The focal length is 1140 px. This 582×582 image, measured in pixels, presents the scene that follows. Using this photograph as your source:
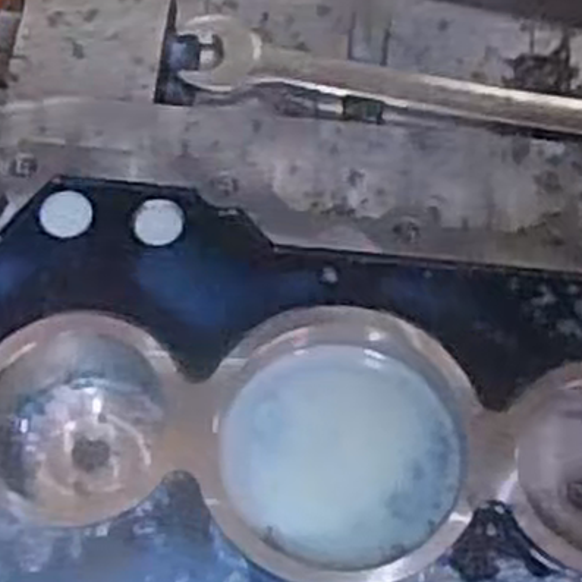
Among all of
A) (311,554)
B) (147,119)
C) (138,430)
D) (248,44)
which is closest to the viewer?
(311,554)

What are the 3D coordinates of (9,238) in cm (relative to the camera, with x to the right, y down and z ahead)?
(-12.0, -2.3, 48.9)

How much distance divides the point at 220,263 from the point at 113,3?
219 millimetres

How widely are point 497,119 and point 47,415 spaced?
276 millimetres

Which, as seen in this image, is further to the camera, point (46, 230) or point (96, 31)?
point (96, 31)

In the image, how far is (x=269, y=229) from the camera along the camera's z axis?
0.491 metres

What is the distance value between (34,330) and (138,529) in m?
0.092

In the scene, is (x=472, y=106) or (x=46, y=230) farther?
(x=472, y=106)

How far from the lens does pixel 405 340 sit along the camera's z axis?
18.49 inches

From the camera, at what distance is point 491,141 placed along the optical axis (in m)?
0.554

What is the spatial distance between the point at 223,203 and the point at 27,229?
0.085 m

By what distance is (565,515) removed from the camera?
0.477m

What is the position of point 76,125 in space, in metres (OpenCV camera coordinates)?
(-0.104, -0.081, 0.555)

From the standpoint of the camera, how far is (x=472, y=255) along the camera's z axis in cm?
48.7

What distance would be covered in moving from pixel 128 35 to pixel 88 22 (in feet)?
0.077

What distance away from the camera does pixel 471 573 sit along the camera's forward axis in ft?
1.419

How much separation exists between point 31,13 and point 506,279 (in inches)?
12.23

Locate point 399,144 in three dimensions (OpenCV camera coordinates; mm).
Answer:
(53, -72, 558)

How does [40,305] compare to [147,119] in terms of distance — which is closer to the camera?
[40,305]

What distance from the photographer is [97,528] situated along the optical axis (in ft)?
1.427

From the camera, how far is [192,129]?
0.556m

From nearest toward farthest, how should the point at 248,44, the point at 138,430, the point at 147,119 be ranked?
the point at 138,430, the point at 147,119, the point at 248,44

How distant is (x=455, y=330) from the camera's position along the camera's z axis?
1.547ft
